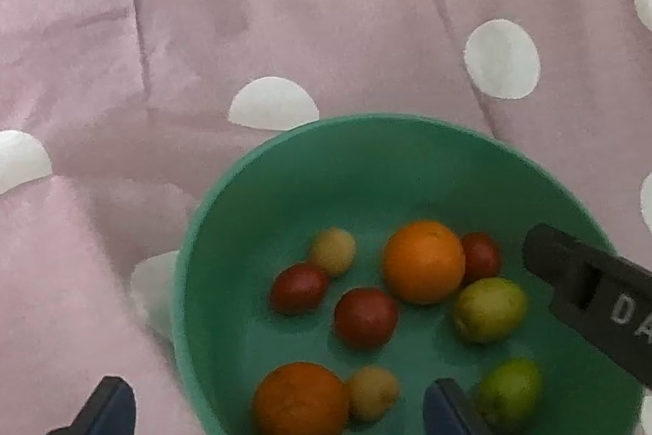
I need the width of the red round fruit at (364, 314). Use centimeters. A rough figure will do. About 3 cm
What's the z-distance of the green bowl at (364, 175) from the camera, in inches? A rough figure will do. About 10 in
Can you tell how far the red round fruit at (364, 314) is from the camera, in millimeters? About 221 mm
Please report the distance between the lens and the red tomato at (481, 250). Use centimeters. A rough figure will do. About 24 cm
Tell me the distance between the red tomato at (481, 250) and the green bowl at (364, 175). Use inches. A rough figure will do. About 3 in
